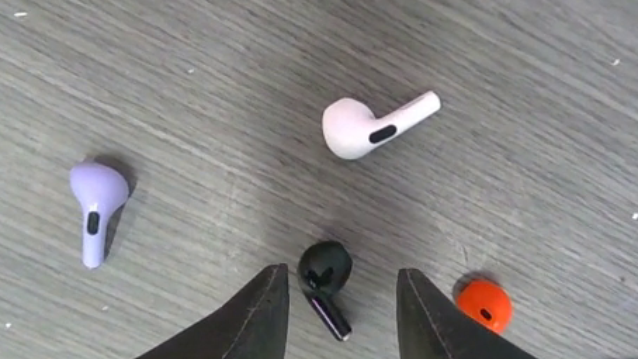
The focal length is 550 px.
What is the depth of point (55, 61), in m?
0.153
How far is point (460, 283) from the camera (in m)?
0.171
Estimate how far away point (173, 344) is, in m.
0.091
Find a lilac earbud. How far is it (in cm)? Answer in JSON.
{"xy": [99, 187], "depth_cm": 15.2}
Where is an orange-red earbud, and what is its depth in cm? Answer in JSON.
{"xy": [484, 300], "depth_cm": 16.3}
